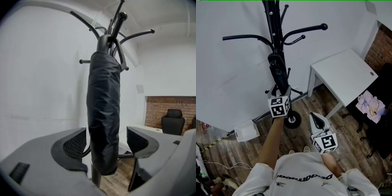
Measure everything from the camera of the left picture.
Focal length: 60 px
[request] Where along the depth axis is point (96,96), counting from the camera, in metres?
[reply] 0.10 m.
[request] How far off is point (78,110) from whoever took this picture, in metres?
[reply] 0.43 m.
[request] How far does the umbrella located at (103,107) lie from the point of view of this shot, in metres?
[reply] 0.10 m.
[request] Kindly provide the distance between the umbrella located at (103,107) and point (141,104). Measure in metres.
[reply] 1.42 m.
